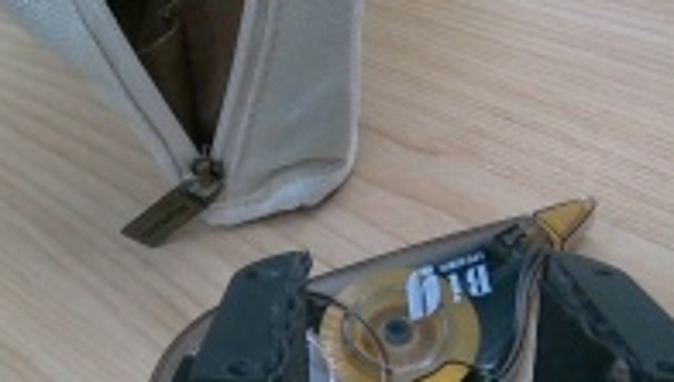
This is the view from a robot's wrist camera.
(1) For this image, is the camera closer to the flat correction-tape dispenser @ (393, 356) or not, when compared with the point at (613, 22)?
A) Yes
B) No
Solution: A) Yes
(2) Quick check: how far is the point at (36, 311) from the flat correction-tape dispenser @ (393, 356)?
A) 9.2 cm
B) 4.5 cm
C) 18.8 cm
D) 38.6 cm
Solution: A) 9.2 cm
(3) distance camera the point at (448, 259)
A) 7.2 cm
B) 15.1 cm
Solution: B) 15.1 cm
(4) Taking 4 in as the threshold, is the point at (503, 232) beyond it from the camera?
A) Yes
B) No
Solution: A) Yes
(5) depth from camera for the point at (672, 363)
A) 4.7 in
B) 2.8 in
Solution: B) 2.8 in
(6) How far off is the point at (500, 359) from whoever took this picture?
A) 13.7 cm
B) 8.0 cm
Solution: A) 13.7 cm
